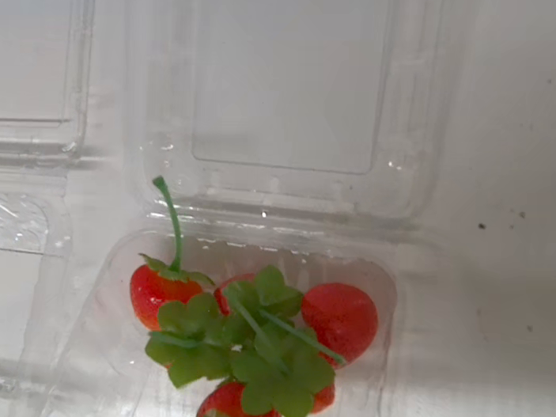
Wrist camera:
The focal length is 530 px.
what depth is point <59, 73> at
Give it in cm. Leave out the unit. 21.4
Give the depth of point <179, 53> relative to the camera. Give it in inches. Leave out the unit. 8.0
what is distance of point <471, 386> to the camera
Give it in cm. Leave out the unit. 17.9
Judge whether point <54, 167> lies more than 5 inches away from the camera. yes
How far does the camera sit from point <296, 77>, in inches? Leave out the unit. 7.7
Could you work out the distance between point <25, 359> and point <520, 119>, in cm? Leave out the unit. 20.3
